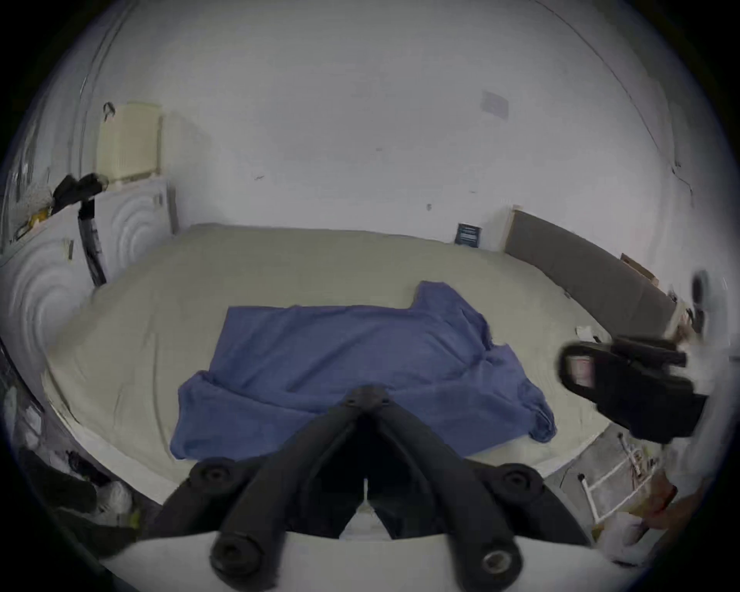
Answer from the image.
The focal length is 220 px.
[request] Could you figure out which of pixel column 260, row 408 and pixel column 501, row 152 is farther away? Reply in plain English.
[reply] Measured from the camera, the farther of pixel column 260, row 408 and pixel column 501, row 152 is pixel column 501, row 152.
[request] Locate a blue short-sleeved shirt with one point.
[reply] column 361, row 361
